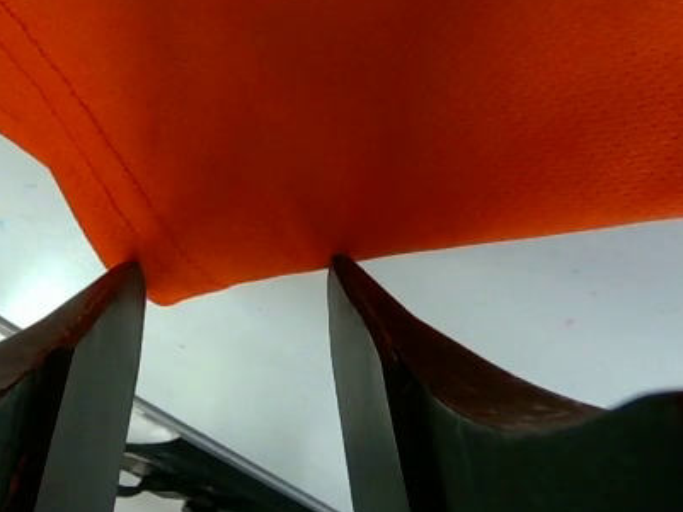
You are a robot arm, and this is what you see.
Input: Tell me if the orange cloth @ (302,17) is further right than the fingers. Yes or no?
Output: yes
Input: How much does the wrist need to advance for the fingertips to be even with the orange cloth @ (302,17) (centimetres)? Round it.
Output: 1 centimetre
